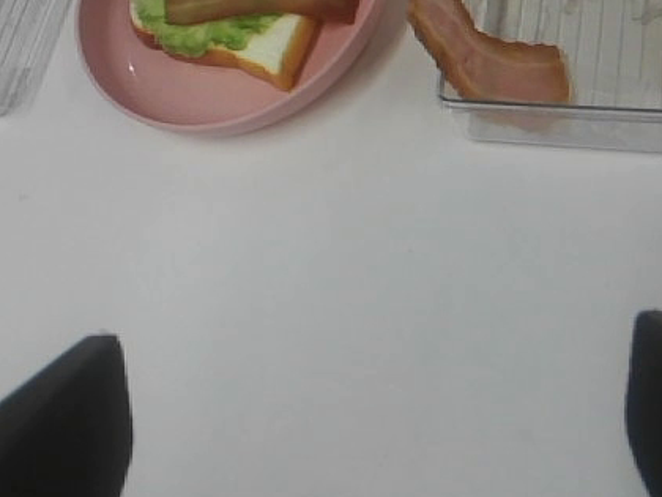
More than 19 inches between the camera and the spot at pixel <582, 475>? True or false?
False.
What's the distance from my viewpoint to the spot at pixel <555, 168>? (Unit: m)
0.396 metres.
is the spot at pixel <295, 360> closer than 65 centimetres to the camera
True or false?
True.
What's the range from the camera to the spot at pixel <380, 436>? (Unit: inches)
15.0 inches.
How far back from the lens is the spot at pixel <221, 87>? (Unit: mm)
473 millimetres.
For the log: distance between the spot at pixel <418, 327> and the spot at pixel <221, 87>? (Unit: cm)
19.2 centimetres.
